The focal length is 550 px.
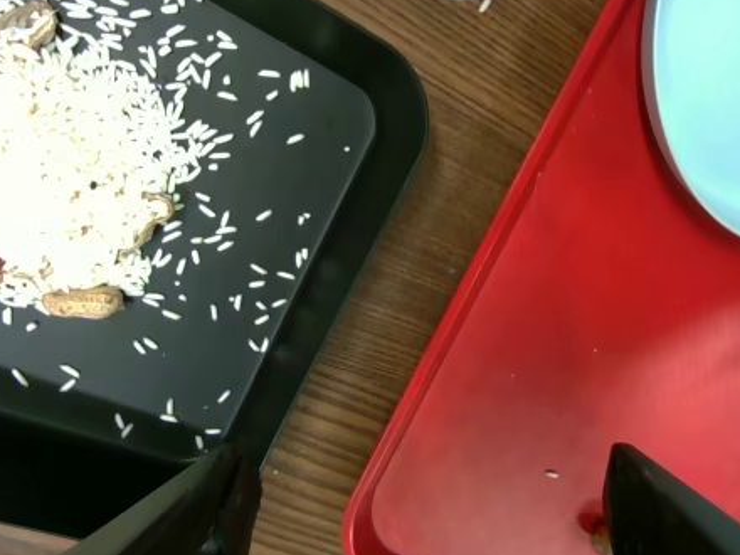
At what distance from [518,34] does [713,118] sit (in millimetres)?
95

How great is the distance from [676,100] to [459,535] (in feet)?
0.731

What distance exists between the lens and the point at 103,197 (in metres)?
0.194

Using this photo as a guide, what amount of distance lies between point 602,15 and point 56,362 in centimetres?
24.2

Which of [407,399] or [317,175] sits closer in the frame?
[317,175]

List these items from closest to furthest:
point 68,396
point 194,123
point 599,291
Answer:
point 194,123
point 68,396
point 599,291

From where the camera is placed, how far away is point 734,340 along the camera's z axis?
257 millimetres

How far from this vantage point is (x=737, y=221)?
0.746 feet

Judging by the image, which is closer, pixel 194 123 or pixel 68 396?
pixel 194 123

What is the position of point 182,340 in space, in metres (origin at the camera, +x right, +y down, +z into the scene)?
(-0.070, 0.024, 0.216)

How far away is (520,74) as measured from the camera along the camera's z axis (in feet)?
0.687

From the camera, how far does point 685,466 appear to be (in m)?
0.274

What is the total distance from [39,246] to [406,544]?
198 mm

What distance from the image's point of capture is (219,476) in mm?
84

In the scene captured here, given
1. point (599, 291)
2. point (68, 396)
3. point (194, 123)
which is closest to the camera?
point (194, 123)

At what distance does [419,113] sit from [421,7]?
5.4 cm

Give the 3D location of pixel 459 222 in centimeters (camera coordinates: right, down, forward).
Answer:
(3.7, -2.3, 22.2)

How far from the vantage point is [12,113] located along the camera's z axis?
0.184 meters

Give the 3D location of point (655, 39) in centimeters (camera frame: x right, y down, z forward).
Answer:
(11.1, -9.3, 20.1)

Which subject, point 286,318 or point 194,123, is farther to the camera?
point 286,318

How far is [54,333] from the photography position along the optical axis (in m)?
0.209

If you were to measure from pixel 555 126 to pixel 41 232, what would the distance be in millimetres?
189

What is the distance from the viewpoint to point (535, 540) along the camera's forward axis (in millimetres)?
271
